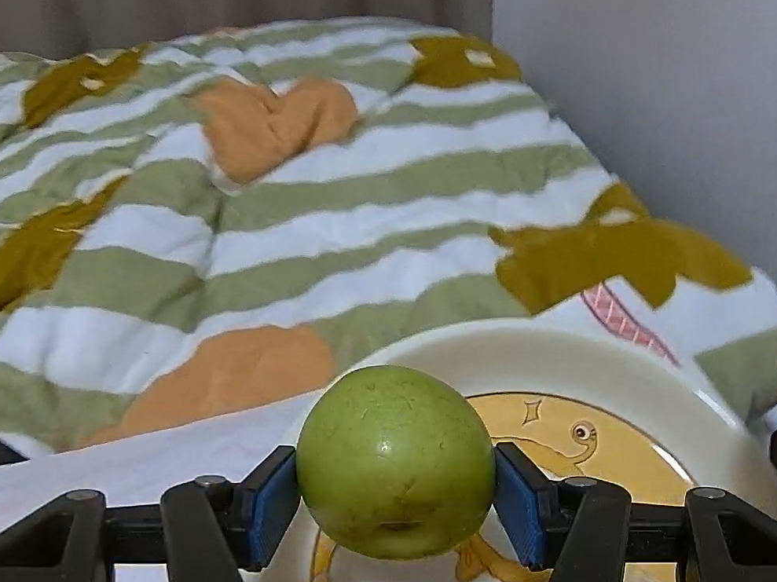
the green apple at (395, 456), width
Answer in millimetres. 48 mm
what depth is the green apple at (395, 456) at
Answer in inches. 5.1 in
